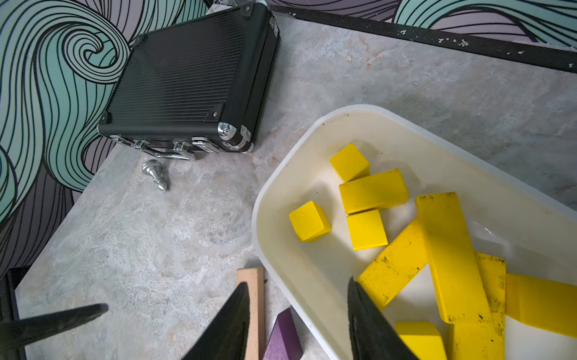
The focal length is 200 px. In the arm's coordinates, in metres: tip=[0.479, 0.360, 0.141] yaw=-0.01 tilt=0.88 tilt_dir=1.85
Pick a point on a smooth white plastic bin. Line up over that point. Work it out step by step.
Smooth white plastic bin: at (521, 226)
Going straight down, the gripper lands at: (335, 276)
Gap right in the image ≈ 0.144 m
Gap up in the image ≈ 0.036 m
Image right, in the arm's axes = (cos(yaw), sin(yaw)) = (cos(-0.01), sin(-0.01)) = (1.000, -0.010)
Image up, in the arm's axes = (-sin(yaw), cos(yaw)) = (0.010, 1.000)
Move = gap right × image right + gap up × image up = 0.144 × (1.000, -0.010) + 0.036 × (0.010, 1.000) = (0.144, 0.035) m
Target = tip + move = (0.479, 0.360) + (0.144, 0.035) = (0.623, 0.395) m
Length of the move = √(0.144² + 0.035²) = 0.148 m
Lined up already (within 0.02 m)? 0.148 ≥ 0.02, so no
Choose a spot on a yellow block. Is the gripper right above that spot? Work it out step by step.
Yellow block: at (379, 191)
Going straight down, the gripper lands at: (335, 276)
Gap right in the image ≈ 0.050 m
Gap up in the image ≈ 0.071 m
Image right, in the arm's axes = (cos(yaw), sin(yaw)) = (cos(-0.01), sin(-0.01)) = (1.000, -0.010)
Image up, in the arm's axes = (-sin(yaw), cos(yaw)) = (0.010, 1.000)
Move = gap right × image right + gap up × image up = 0.050 × (1.000, -0.010) + 0.071 × (0.010, 1.000) = (0.051, 0.070) m
Target = tip + move = (0.479, 0.360) + (0.051, 0.070) = (0.530, 0.430) m
Length of the move = √(0.051² + 0.070²) = 0.087 m
Lined up (within 0.02 m)? 0.087 ≥ 0.02, so no
